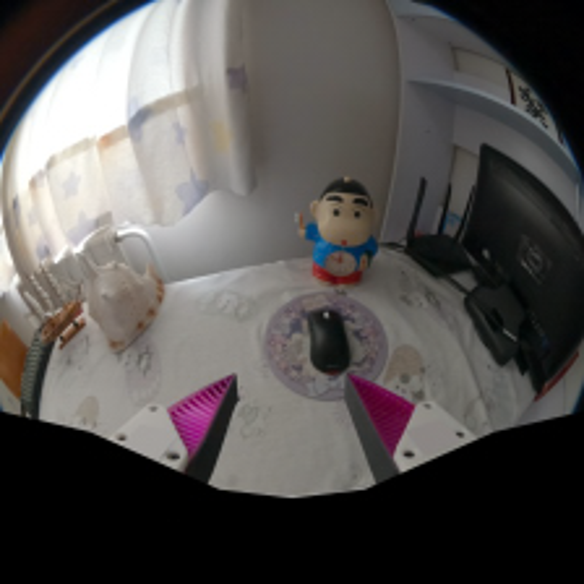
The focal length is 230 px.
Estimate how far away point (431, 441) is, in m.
0.06
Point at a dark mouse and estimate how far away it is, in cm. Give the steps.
Location: (329, 342)
Edge pixels: (312, 342), (346, 340)
Size in the image = √((346 - 312)² + (342 - 340)²) = 34 px
True size ≈ 5.7 cm
Depth = focal length × true size / size in the image = 230 × 5.7 / 34 = 38.6 cm
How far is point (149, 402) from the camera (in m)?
0.30
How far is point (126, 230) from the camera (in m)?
0.54
